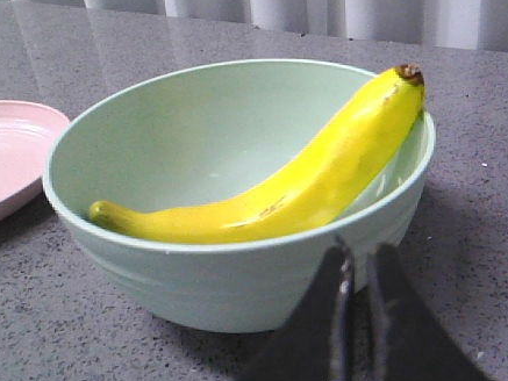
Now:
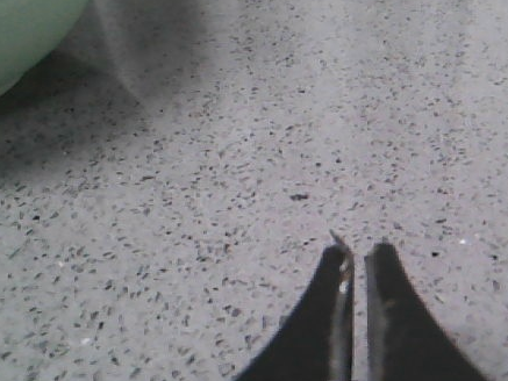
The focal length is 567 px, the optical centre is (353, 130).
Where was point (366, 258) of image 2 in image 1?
on the gripper
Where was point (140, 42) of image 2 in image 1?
[416, 263]
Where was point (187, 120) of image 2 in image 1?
hidden
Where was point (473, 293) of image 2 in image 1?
out of view
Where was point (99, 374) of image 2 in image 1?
out of view
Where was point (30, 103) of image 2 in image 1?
hidden
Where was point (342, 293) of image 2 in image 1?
on the gripper
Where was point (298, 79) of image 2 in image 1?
out of view
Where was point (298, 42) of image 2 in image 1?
out of view
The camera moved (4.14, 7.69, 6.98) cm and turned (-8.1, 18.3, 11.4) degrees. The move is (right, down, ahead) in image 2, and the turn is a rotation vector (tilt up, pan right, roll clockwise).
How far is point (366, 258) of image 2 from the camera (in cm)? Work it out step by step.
Same point in image 1: it moves with the camera, so can't triangulate
Estimated depth ≈ 10.4 cm
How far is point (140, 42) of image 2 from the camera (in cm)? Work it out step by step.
Same point in image 1: (416, 263)
Lens distortion: small
Corrected for the turn = (416, 263) rotated by (8.1, -18.3, -11.4) degrees = (252, 185)
Disparity in y = 185 - 42 = 143 px
Pixels from centre = 185 - 130 = 55 px
Depth = (focal length * move down - pixels from centre * move ahead) / disparity = (567 * 7.69 - 55 * 6.98) / 143 = (4360.23 - 383.9) / 143 = 3976.33 / 143 = 27.8 cm
